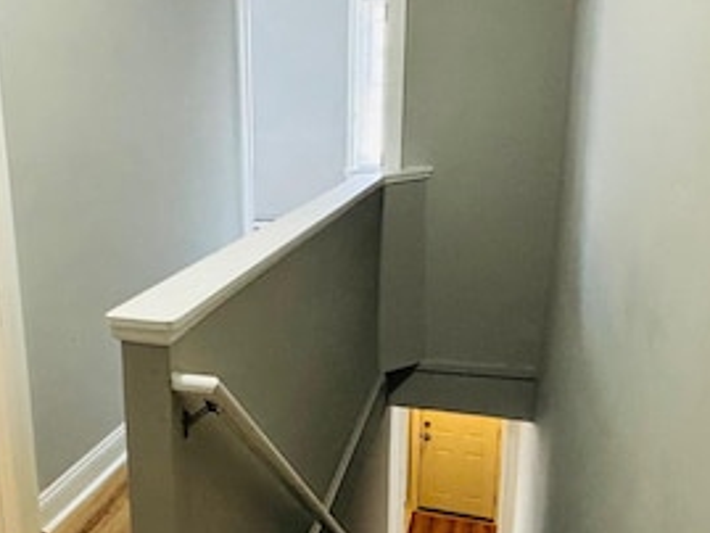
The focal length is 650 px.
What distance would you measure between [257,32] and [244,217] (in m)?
3.08

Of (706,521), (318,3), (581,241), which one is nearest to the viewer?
(706,521)

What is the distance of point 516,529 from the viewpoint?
4.39 m

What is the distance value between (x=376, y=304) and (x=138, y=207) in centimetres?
147

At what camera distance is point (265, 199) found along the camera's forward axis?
647 cm

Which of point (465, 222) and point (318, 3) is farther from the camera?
point (318, 3)

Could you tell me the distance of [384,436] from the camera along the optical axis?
4169 mm

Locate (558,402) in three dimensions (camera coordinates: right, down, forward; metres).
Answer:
(0.78, 0.56, 2.91)

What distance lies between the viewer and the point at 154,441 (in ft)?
3.86

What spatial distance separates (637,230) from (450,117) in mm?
2117

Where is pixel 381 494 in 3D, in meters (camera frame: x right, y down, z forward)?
(0.11, 1.47, 4.34)

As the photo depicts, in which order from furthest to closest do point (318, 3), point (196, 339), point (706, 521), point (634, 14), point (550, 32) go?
point (318, 3)
point (550, 32)
point (634, 14)
point (196, 339)
point (706, 521)

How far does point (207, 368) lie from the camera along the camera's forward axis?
138 cm

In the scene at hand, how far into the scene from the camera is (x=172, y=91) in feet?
9.54

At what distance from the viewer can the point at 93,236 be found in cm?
229

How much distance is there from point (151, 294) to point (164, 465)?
34 cm

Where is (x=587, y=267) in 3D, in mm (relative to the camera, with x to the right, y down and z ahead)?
(726, 4, 2377)

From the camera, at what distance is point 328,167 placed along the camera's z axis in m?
6.33

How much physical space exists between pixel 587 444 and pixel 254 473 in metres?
1.02

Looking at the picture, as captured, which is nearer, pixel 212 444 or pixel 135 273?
pixel 212 444

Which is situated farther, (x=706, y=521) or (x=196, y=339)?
(x=196, y=339)

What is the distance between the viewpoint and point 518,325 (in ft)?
12.7

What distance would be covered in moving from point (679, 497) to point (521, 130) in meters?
2.65
